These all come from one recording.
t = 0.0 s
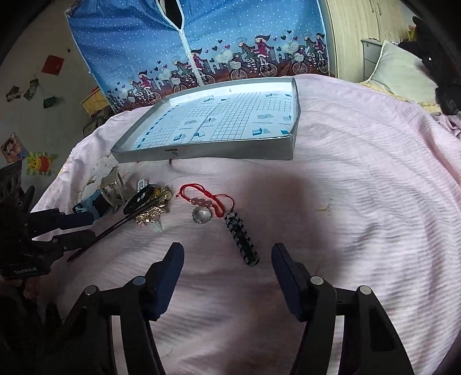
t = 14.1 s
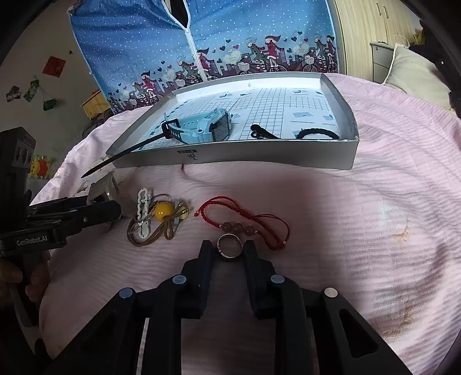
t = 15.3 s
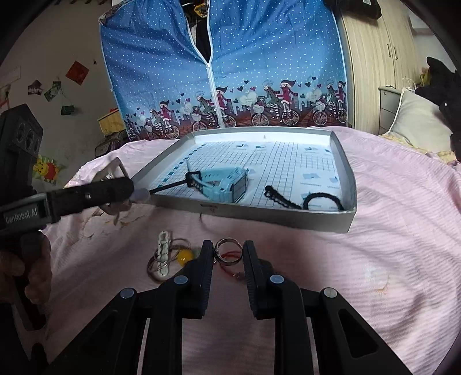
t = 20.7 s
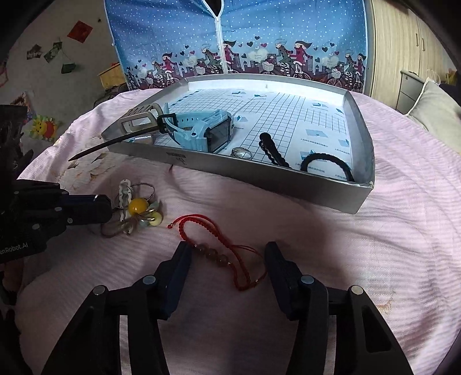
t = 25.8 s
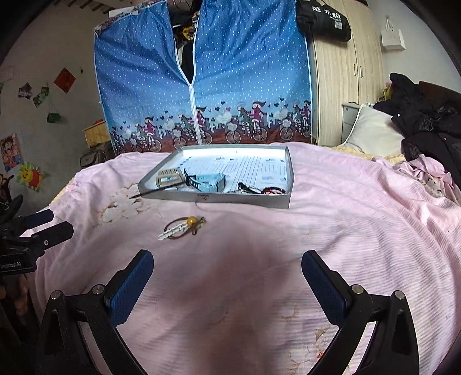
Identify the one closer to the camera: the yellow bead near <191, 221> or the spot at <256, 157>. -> the yellow bead near <191, 221>
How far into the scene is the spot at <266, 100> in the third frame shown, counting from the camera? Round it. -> 82 cm
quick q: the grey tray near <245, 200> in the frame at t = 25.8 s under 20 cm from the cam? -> no
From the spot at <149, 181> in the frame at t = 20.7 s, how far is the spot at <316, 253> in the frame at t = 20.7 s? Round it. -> 16 cm
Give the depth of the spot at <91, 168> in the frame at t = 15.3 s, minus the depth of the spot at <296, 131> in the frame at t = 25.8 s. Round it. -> -55 cm
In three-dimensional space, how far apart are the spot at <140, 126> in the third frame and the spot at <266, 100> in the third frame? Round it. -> 86 cm
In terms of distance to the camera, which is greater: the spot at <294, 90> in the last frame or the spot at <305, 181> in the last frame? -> the spot at <294, 90> in the last frame
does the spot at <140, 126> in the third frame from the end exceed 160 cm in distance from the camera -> no
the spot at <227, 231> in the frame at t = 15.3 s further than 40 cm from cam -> no
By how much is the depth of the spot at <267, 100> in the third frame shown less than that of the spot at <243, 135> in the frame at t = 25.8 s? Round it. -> 26 cm
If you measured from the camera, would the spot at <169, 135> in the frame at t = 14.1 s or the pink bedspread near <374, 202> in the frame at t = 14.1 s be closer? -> the pink bedspread near <374, 202> in the frame at t = 14.1 s
